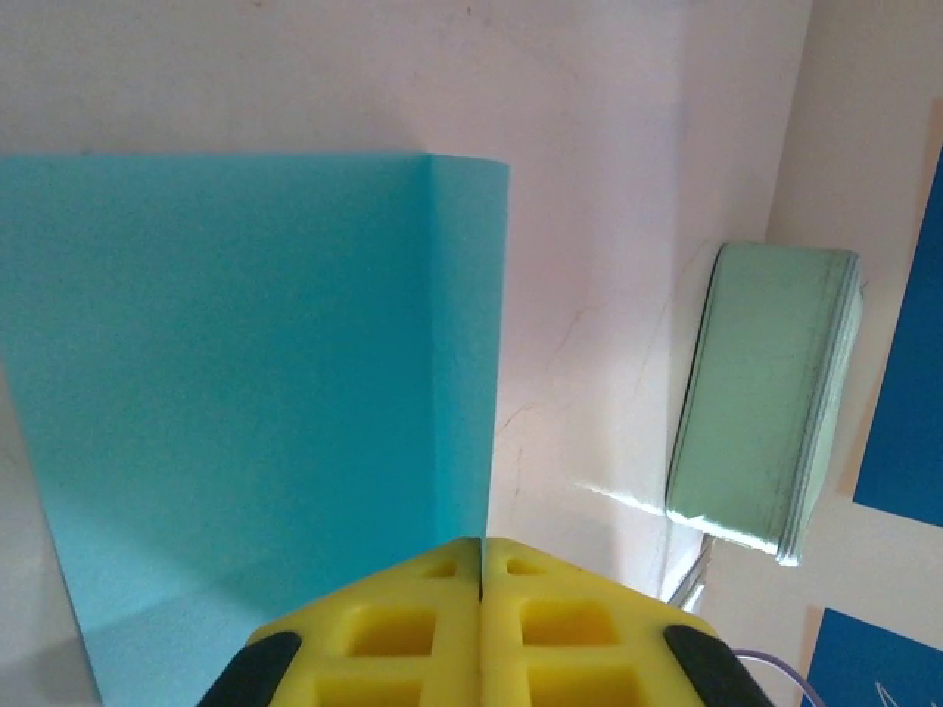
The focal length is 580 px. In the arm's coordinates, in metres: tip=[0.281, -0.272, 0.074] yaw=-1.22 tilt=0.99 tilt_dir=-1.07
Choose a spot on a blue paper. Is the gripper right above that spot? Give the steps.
Blue paper: pixel (251, 342)
Spot straight below the gripper: (255, 470)
Error right in the picture ≈ 0.003 m
Error up in the picture ≈ 0.029 m
Picture right, in the arm's axes = (cos(yaw), sin(yaw)) = (cos(-1.22), sin(-1.22)) = (0.344, -0.939)
Picture up, in the arm's axes = (-sin(yaw), cos(yaw)) = (0.939, 0.344)
Move = error right × picture right + error up × picture up = 0.003 × (0.344, -0.939) + 0.029 × (0.939, 0.344) = (0.028, 0.007) m
New position = tip + move = (0.281, -0.272) + (0.028, 0.007) = (0.309, -0.265) m
Distance to move = √(0.028² + 0.007²) = 0.029 m
Lined up (within 0.02 m)? 0.029 ≥ 0.02, so no
